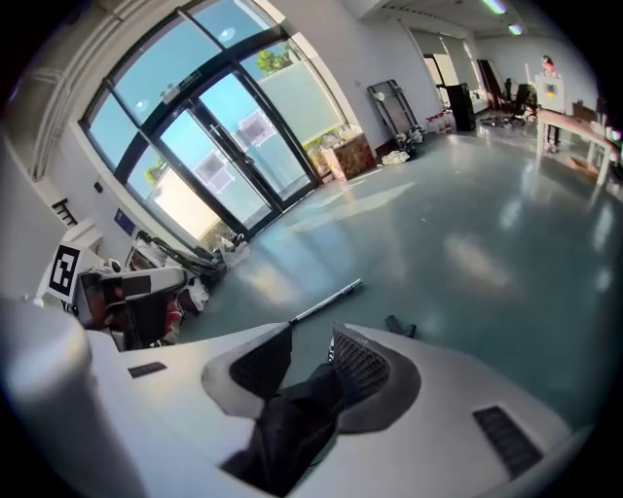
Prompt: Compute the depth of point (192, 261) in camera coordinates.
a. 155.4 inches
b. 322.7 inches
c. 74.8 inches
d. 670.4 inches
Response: c

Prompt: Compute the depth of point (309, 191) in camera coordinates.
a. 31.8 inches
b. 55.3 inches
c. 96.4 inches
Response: c

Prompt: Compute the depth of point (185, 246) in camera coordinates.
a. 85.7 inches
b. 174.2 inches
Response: a

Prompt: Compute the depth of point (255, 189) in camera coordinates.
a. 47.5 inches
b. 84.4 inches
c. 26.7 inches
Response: b

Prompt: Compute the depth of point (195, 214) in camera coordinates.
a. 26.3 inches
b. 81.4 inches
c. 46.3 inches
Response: b

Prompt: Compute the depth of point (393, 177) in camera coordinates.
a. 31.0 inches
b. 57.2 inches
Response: b

